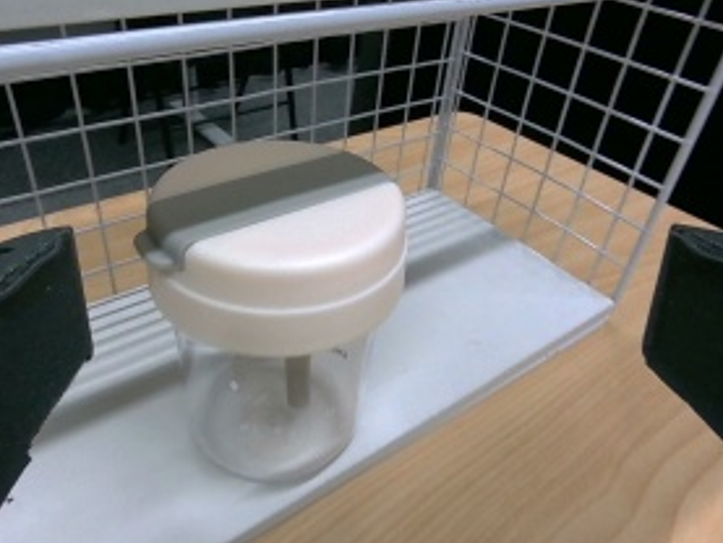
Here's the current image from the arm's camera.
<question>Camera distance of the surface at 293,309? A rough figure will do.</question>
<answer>152 mm.</answer>
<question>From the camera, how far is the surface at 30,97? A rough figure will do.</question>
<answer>1896 mm.</answer>
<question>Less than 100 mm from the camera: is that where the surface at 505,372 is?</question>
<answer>No.</answer>
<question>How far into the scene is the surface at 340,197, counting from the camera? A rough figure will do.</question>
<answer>175 mm.</answer>
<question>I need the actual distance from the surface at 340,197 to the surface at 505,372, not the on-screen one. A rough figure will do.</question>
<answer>154 mm.</answer>
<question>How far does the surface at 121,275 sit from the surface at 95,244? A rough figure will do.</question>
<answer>42 mm.</answer>
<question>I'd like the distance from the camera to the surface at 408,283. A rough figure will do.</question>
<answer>332 mm.</answer>
